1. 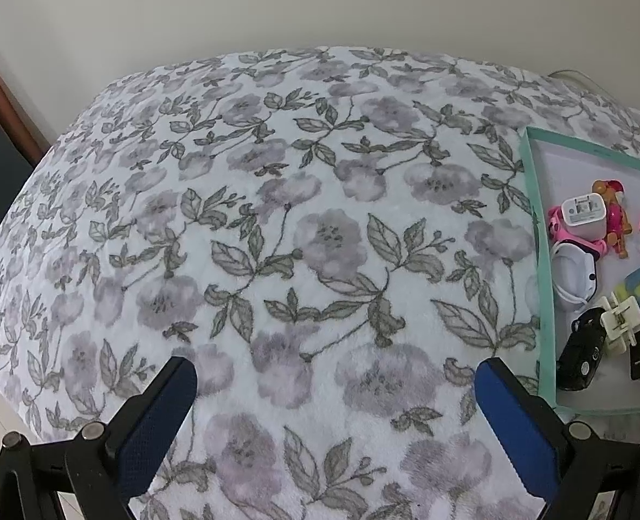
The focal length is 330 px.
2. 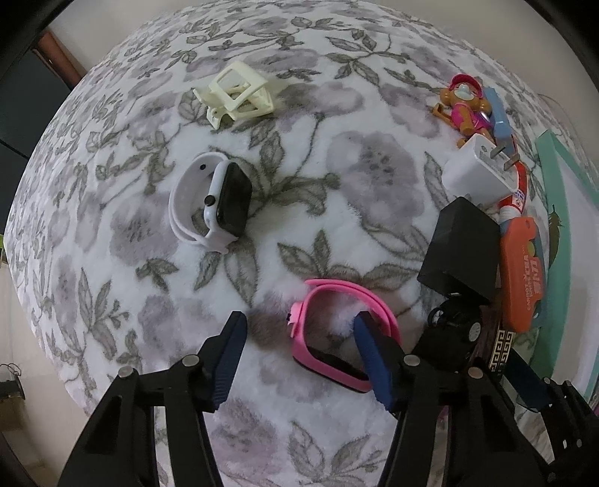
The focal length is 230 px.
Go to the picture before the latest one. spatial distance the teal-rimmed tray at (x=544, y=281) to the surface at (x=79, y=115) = 91.5 centimetres
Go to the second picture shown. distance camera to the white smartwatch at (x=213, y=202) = 8.5 centimetres
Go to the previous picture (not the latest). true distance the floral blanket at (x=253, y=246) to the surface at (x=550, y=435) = 28.2 centimetres
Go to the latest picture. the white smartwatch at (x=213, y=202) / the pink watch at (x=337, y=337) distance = 7.6 centimetres
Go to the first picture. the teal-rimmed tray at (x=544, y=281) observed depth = 22.6 centimetres
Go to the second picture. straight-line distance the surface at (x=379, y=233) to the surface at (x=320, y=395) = 7.8 centimetres
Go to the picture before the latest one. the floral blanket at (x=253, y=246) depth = 30.8 centimetres
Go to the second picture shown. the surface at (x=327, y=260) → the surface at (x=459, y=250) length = 5.6 centimetres
